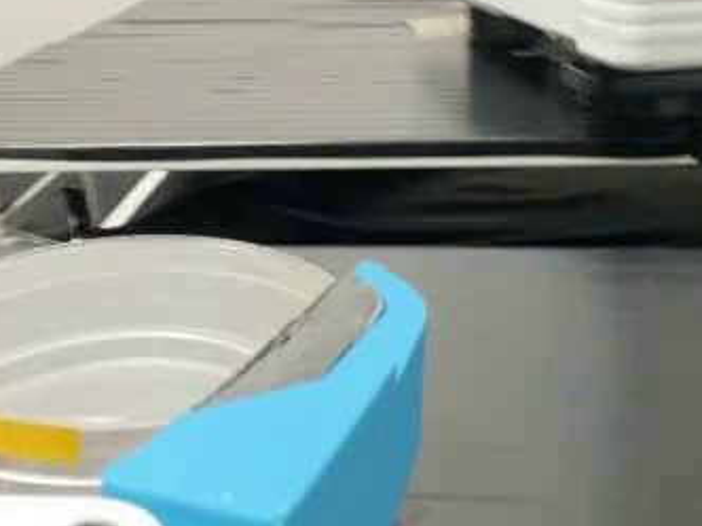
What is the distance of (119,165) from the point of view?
47.5 cm

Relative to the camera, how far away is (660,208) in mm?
868

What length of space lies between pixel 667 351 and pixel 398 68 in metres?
0.418

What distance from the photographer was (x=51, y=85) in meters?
0.624

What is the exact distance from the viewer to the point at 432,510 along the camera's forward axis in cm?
20.1

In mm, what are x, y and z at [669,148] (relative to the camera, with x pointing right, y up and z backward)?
(156, 56, -461)

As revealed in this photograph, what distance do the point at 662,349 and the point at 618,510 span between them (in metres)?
0.072

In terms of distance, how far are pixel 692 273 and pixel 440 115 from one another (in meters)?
0.234

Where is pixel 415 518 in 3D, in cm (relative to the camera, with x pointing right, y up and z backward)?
(1.3, -5.2, -19.8)

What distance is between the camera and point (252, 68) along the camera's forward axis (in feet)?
2.126

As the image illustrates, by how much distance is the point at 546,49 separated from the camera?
0.636 metres

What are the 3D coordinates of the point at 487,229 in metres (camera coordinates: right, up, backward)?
(0.121, 0.030, -0.843)

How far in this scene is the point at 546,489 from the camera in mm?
205

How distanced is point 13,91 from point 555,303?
44.7 centimetres

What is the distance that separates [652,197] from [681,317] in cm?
65.6

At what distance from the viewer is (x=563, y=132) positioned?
47.3cm

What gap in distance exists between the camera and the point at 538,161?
1.522 feet
